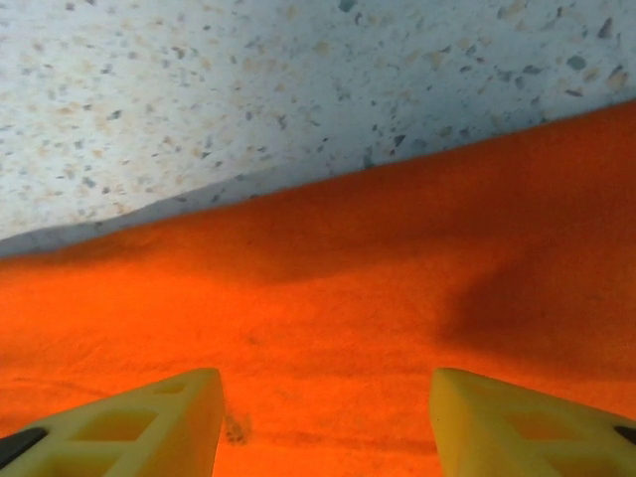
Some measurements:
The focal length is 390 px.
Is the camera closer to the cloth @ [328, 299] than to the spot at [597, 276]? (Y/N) N
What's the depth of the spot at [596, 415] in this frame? 0.065 m
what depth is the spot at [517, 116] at 0.085 m
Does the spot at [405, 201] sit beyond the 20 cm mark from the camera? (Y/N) N
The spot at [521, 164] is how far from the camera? 0.086 m
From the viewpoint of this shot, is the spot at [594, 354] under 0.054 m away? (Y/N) N
